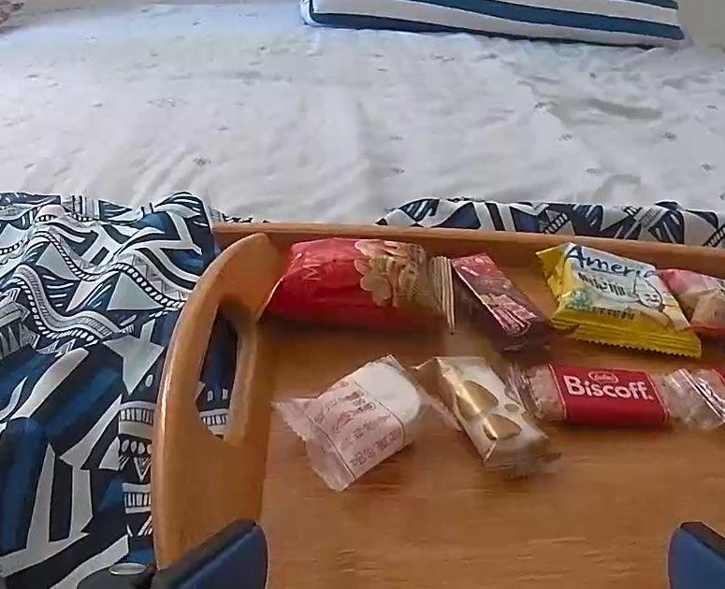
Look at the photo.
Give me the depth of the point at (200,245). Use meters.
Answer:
0.40 meters.
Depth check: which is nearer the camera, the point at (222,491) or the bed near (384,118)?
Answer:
The point at (222,491).
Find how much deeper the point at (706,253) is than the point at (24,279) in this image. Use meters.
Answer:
0.06 meters.
